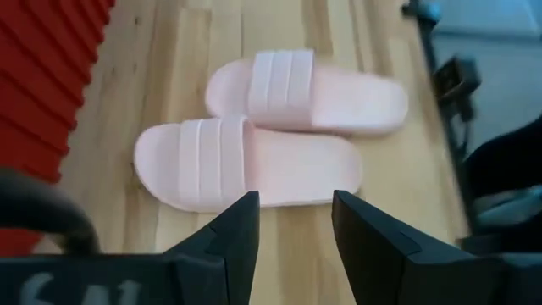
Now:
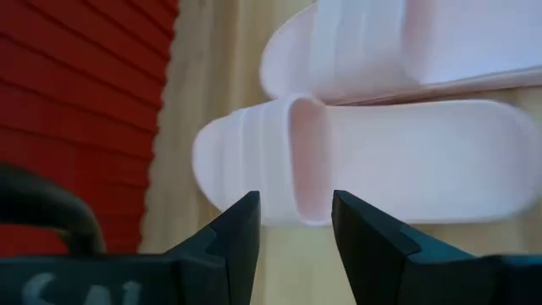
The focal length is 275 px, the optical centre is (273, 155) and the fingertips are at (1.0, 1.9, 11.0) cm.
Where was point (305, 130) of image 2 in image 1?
[245, 142]
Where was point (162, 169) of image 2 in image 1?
[77, 163]
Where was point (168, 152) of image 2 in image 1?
[85, 148]
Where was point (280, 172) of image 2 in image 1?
[235, 170]
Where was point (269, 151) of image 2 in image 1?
[226, 154]
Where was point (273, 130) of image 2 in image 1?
[229, 139]
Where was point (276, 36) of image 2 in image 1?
[219, 72]
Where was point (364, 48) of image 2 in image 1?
[287, 96]
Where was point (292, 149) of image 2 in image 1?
[242, 154]
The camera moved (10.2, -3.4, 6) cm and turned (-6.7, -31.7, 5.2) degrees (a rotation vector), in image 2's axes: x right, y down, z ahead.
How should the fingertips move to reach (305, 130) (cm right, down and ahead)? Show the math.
In image 1: (245, 142)
Lens distortion: small
Corrected for the turn = (245, 142) rotated by (6.7, 31.7, -5.2) degrees = (404, 101)
Parallax in x = 404 - 305 = 99 px
Pixels from centre = 404 - 273 = 131 px
Depth = (focal length * move right - pixels from centre * move ahead) / parallax = (275 * 10.2 - 131 * 6) / 99 = (2805 - 786) / 99 = 2019 / 99 = 20.4 cm
Right of the camera = (x - centre x) * depth / focal length = (305 - 273) * 20.4 / 275 = 2.4 cm
Down from the camera = (y - centre y) * depth / focal length = (130 - 155) * 20.4 / 275 = -1.9 cm
Offset = (right, down, depth) - fingertips = (2.4, -1.9, 20.4) - (1.0, 1.9, 11.0) = (1.4, -3.8, 9.4) cm
Between the fingers? no
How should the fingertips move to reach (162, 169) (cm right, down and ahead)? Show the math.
In image 1: (77, 163)
Lens distortion: small
Corrected for the turn = (77, 163) rotated by (6.7, 31.7, -5.2) degrees = (255, 140)
Parallax in x = 255 - 162 = 93 px
Pixels from centre = 255 - 273 = -18 px
Depth = (focal length * move right - pixels from centre * move ahead) / parallax = (275 * 10.2 - (-18) * 6) / 93 = (2805 - (-108)) / 93 = 2913 / 93 = 31.3 cm
Right of the camera = (x - centre x) * depth / focal length = (162 - 273) * 31.3 / 275 = -12.6 cm
Down from the camera = (y - centre y) * depth / focal length = (169 - 155) * 31.3 / 275 = 1.6 cm
Offset = (right, down, depth) - fingertips = (-12.6, 1.6, 31.3) - (1.0, 1.9, 11.0) = (-13.6, -0.3, 20.3) cm
Between the fingers? no
